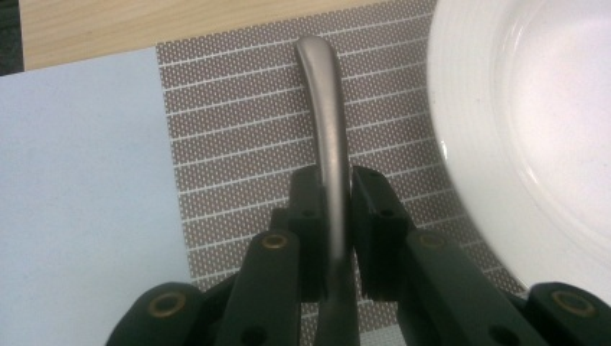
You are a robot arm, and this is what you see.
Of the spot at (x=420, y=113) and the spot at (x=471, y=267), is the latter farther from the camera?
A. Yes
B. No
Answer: B
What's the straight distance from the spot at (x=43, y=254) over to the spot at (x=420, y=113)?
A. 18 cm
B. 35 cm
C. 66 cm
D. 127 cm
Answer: A
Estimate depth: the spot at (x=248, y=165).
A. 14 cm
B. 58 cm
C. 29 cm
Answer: A
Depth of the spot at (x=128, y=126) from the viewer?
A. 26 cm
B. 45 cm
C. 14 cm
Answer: C
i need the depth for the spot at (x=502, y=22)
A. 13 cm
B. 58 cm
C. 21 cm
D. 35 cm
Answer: A
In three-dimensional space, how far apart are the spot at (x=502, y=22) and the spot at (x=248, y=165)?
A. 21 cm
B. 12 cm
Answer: B
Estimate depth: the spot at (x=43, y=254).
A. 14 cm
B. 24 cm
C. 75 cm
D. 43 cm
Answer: A
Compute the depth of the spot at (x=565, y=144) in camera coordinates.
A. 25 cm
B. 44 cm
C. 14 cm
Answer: C
